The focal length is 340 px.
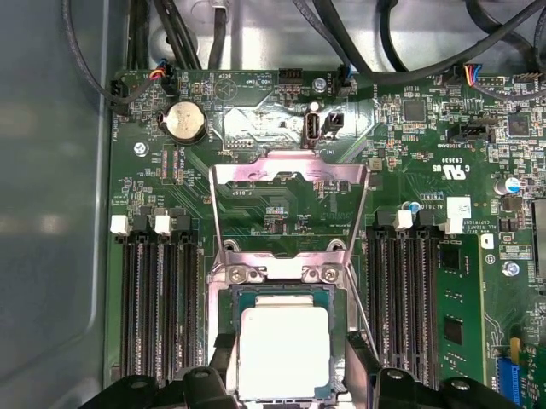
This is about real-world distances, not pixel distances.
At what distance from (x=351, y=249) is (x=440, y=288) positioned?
0.047 metres

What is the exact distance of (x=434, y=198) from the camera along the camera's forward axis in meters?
0.180

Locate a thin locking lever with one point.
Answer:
(363, 314)

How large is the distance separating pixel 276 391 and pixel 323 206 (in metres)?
0.094

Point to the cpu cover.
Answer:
(256, 175)

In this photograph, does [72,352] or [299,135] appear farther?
[299,135]

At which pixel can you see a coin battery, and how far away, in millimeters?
[185, 121], 173 millimeters

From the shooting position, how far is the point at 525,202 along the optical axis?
0.181 meters

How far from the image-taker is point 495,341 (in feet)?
0.573

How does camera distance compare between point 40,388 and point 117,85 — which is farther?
point 117,85

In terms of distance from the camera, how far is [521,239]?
0.588 ft

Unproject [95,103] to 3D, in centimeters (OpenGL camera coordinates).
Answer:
(-8.7, 5.2, -16.7)

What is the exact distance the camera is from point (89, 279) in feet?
0.528

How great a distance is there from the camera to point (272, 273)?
16.9cm

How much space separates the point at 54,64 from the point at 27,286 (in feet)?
0.284

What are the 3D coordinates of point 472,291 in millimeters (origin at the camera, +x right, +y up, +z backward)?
(89, -37, -148)

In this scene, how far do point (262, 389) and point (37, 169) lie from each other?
0.446 feet

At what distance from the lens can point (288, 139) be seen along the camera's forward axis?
7.10 inches

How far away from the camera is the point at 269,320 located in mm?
165

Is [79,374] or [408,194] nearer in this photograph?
[79,374]
